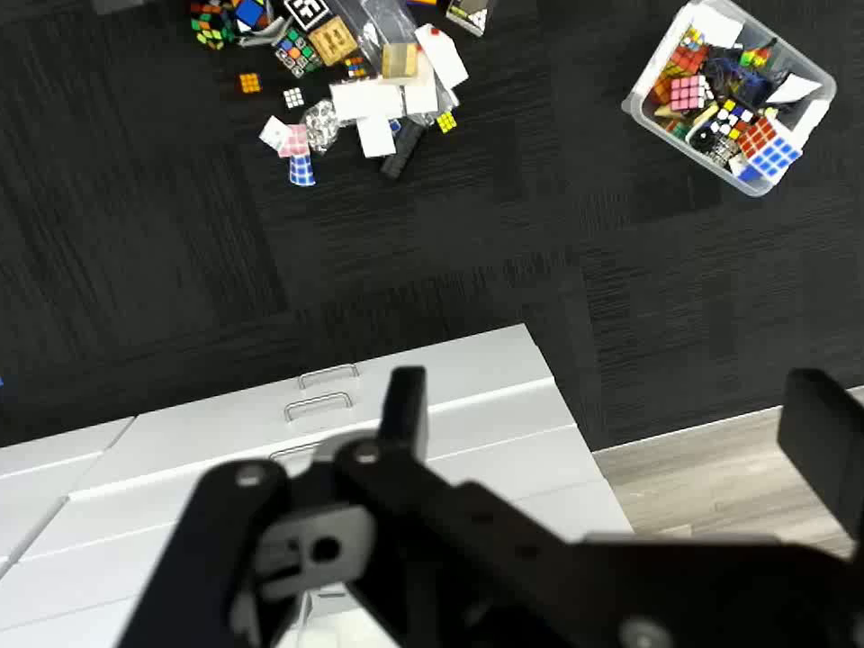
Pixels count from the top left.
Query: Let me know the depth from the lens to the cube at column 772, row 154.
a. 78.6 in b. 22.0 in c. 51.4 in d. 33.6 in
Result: c
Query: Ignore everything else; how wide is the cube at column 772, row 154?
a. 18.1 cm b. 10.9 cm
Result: b
